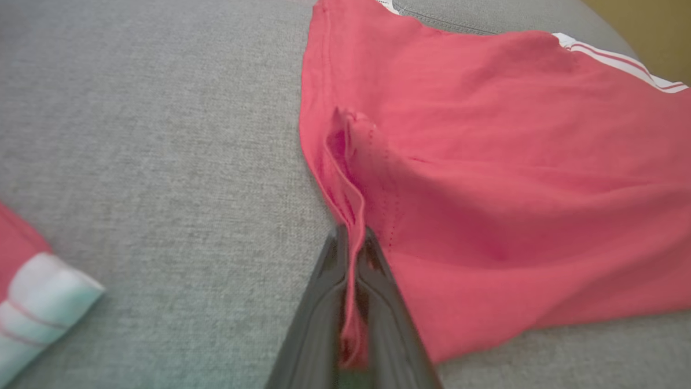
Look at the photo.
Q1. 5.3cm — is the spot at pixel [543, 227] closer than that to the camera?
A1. no

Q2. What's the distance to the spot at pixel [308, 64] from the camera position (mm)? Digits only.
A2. 162

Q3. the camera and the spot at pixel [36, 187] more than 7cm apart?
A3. yes

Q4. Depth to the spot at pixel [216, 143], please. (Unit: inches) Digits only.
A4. 4.6

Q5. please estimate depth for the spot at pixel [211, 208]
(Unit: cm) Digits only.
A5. 9.8

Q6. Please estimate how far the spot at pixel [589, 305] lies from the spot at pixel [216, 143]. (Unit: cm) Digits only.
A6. 15.8

